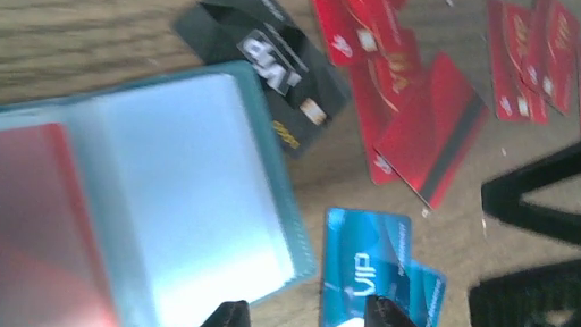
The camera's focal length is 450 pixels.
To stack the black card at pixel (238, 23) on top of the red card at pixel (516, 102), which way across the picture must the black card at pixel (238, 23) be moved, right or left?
right

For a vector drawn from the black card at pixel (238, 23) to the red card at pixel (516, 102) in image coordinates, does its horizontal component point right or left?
right

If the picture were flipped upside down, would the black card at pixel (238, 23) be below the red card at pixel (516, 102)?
yes

